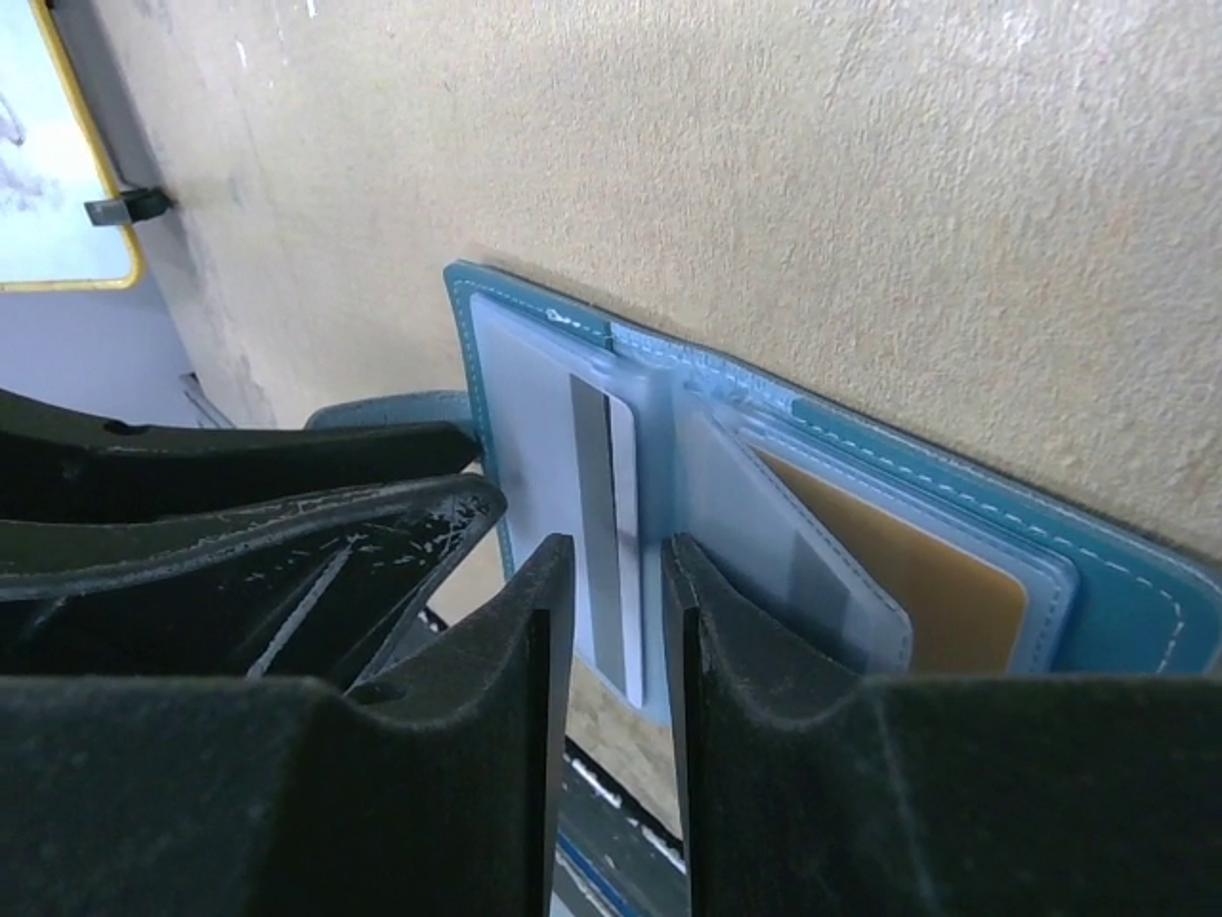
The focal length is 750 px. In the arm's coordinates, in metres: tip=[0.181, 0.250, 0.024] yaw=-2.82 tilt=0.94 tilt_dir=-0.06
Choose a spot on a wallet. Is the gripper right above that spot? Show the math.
Wallet: at (905, 558)
Spot straight below the gripper: (636, 538)
Offset right in the image ≈ 0.053 m
Offset up in the image ≈ 0.026 m (measured parallel to the ground, though from here the point appears below the landing spot)
Image right, in the arm's axes = (cos(yaw), sin(yaw)) = (cos(-2.82), sin(-2.82)) = (-0.949, -0.316)
Image up, in the arm's axes = (-sin(yaw), cos(yaw)) = (0.316, -0.949)
Move = offset right * image right + offset up * image up = 0.053 * (-0.949, -0.316) + 0.026 * (0.316, -0.949) = (-0.042, -0.041) m
New position = tip + move = (0.181, 0.250) + (-0.042, -0.041) = (0.139, 0.209) m
Length of the move = sqrt((-0.042)^2 + (-0.041)^2) = 0.059 m
Lined up (within 0.02 m)? 0.059 >= 0.02, so no
